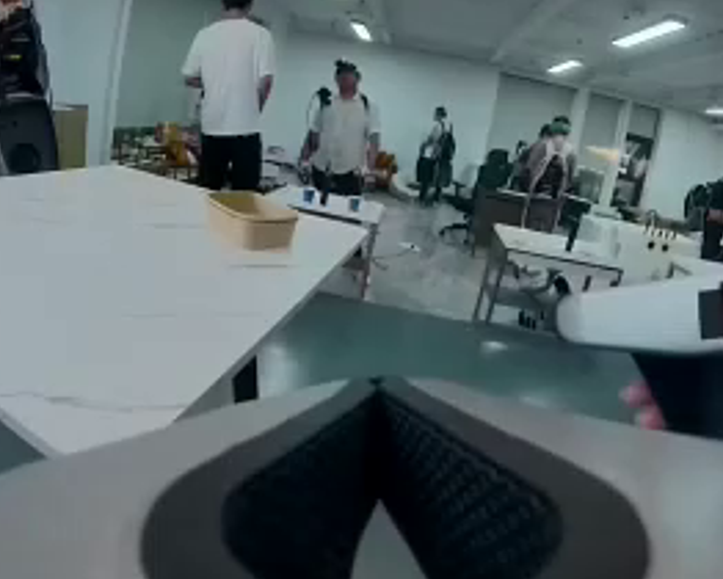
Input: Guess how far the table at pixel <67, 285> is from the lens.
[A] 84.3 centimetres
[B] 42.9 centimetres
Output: [B]
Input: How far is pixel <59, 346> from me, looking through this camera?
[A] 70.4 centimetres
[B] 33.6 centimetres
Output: [B]
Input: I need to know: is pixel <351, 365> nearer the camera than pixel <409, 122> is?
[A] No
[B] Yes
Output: [B]
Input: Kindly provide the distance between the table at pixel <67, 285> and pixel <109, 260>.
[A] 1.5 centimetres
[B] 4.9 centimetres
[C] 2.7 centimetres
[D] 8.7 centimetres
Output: [D]
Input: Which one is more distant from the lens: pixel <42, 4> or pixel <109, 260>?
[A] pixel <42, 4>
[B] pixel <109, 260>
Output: [A]
